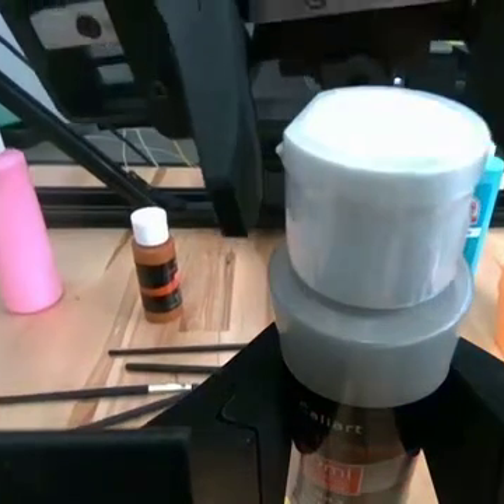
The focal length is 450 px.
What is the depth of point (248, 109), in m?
0.075
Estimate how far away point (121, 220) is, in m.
0.533
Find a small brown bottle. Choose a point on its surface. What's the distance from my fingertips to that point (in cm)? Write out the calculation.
Where the fingertips would meet: pixel (357, 328), depth ≈ 10.9 cm
Small brown bottle: pixel (153, 242), depth ≈ 36.0 cm
Ahead = object depth - fingertip depth = 36.0 - 10.9 = 25.1 cm
Right of the fingertips ≈ -13.8 cm
Down from the fingertips ≈ -2.5 cm
Straight-line distance = sqrt(ahead^2 + right^2 + down^2) = sqrt(25.1^2 + (-13.8)^2 + (-2.5)^2) = 28.8 cm
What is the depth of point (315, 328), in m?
0.062
